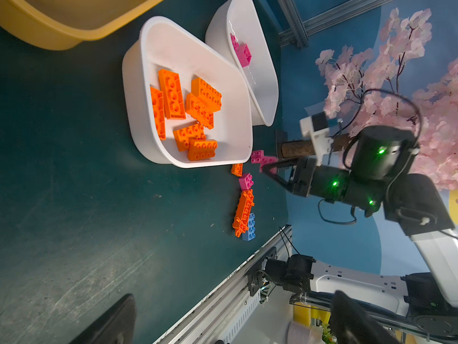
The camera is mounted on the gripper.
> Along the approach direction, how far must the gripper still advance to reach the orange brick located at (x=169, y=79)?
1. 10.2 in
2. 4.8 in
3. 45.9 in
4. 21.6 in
1
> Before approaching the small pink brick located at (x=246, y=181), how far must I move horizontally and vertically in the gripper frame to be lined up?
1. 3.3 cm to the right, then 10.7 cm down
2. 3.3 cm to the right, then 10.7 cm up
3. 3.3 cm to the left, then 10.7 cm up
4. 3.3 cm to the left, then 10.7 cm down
1
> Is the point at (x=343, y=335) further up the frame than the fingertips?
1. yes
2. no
2
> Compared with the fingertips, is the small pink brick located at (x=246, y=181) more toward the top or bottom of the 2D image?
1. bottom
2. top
2
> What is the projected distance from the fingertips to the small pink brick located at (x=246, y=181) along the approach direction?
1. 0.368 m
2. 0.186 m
1
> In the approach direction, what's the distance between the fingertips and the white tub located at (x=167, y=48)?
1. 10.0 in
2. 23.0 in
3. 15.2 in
1
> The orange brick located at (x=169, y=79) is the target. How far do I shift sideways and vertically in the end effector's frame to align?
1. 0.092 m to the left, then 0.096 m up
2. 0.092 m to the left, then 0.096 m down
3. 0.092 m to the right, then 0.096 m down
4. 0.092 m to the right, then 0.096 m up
1
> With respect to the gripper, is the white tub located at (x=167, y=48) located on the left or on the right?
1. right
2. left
2
